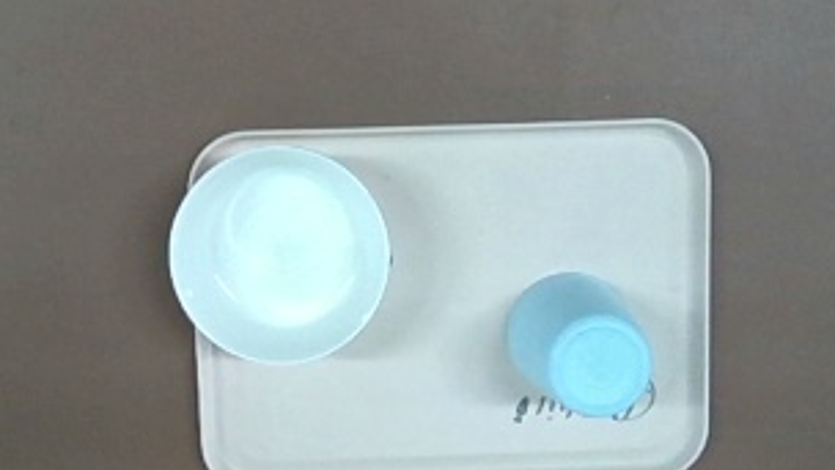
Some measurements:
Input: If this photo were rotated 180 degrees, would the light blue cup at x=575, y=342 end up left of centre?
Output: Yes
Input: With x increasing rightward, is the step dx from the light blue cup to the image centre positive?
Output: No
